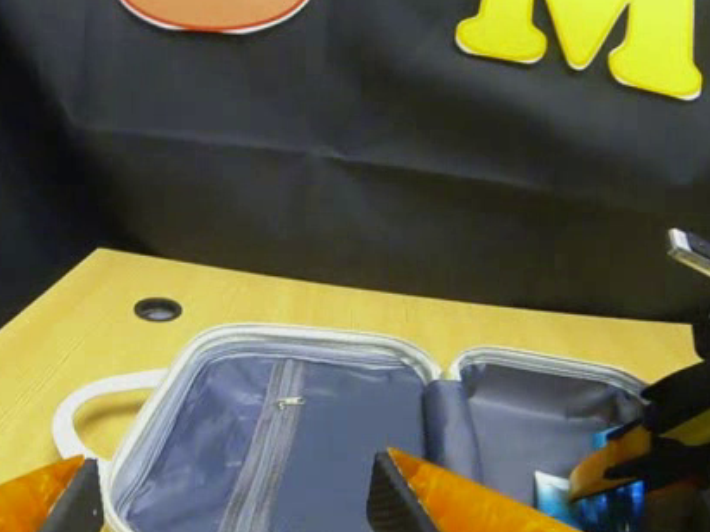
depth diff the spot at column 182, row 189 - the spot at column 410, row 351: 21.3 cm
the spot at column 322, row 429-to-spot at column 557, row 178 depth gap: 29.3 cm
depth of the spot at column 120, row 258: 70.2 cm
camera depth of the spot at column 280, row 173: 68.5 cm
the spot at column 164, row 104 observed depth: 64.3 cm
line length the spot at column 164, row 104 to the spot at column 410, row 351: 45.4 cm
